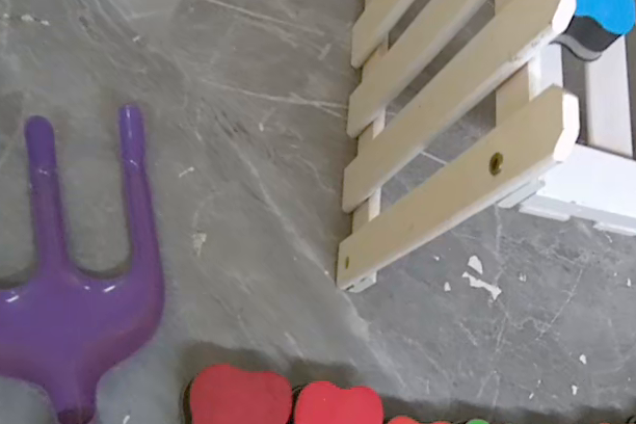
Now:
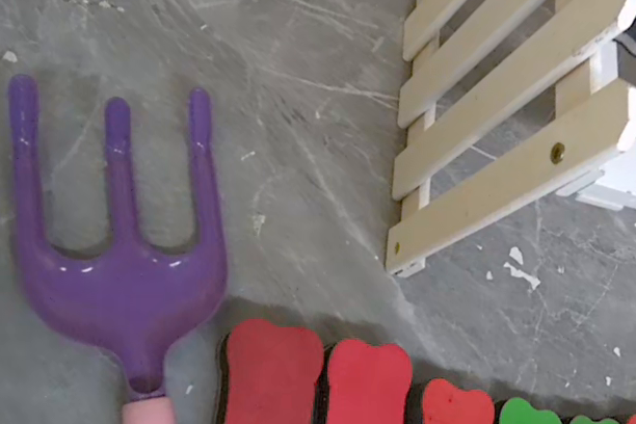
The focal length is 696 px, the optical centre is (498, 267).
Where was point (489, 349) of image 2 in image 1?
[449, 363]
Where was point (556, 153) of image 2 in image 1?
[495, 164]
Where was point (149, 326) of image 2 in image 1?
[80, 356]
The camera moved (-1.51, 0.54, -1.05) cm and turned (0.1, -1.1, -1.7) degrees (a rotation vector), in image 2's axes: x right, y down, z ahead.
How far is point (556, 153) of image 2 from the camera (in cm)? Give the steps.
In image 1: (495, 164)
Lens distortion: small, but non-square pixels can throw off triangulation
Estimated depth ≈ 22.6 cm
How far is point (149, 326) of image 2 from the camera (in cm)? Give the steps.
In image 1: (80, 356)
Lens distortion: small
Corrected for the turn = (80, 356) rotated by (-0.1, 1.1, 1.7) degrees = (95, 344)
Parallax in x = 95 − 149 = -54 px
Pixels from centre = 95 − 498 = -403 px
Depth = (focal length × move right − pixels from centre × move ahead) / parallax = (696 × (-1.51) − (-403) × (-1.05)) / (-54) = (-1050.96 − 423.15) / (-54) = -1474.11 / (-54) = 27.3 cm
